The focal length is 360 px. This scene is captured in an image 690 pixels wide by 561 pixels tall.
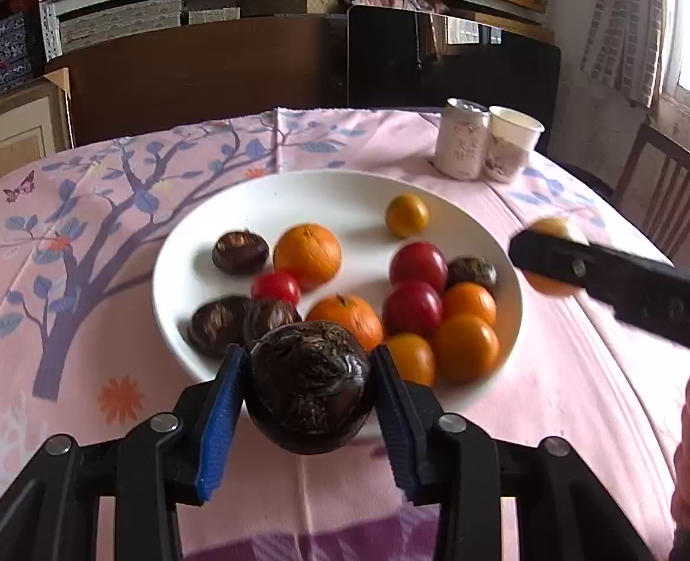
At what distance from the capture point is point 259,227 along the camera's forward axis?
302 millimetres

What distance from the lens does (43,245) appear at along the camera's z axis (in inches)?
10.61

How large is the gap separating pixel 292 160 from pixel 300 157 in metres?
0.013

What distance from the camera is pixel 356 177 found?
0.336m

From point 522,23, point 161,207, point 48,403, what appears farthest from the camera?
point 522,23

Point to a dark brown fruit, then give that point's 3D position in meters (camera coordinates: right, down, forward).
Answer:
(309, 391), at (-0.010, 0.031, 0.099)

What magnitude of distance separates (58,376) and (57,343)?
0.030m

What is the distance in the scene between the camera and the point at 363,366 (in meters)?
0.109

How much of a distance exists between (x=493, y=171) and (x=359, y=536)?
0.426m

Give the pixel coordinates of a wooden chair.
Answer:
[677,208]

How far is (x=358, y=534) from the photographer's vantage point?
5.81 inches

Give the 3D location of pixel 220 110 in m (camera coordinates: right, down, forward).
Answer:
(-0.370, -0.521, 0.974)

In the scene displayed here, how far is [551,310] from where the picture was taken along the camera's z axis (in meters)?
0.270

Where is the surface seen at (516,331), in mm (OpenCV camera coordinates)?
(107, 32, 206)

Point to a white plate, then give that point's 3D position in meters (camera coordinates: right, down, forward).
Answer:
(341, 190), at (-0.002, -0.084, 0.335)

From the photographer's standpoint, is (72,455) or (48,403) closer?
(72,455)

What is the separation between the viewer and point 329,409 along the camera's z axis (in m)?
0.099

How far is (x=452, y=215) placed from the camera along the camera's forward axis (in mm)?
308

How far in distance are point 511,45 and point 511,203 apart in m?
1.106

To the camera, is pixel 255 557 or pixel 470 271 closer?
pixel 255 557
